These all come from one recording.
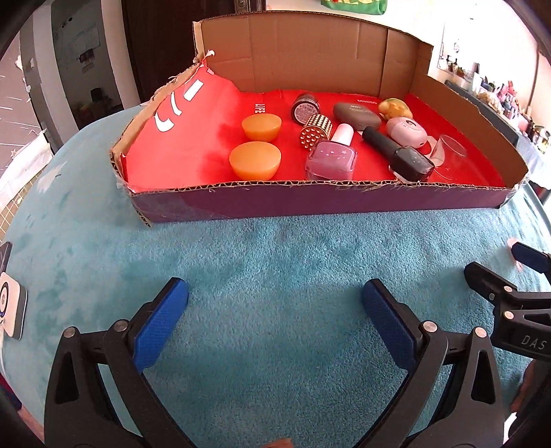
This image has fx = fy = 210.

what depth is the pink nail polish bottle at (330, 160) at 14.1 centimeters
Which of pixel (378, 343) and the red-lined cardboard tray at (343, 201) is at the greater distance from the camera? The red-lined cardboard tray at (343, 201)
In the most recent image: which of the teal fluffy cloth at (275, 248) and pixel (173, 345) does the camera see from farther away The teal fluffy cloth at (275, 248)
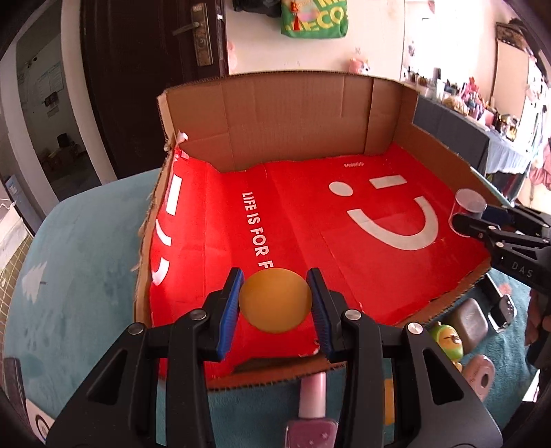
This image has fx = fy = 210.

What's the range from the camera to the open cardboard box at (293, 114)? 25.8 centimeters
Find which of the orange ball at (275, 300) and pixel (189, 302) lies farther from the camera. Pixel (189, 302)
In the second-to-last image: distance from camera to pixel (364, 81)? 27.0 centimeters
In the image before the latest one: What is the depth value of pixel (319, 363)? 8.3 centimeters
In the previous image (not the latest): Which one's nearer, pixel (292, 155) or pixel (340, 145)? Pixel (340, 145)
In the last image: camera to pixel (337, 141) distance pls 30.0 centimeters
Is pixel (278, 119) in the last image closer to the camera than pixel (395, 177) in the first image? No
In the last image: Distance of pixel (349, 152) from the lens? 31.8 centimeters
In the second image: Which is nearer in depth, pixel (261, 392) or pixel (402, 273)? Pixel (261, 392)
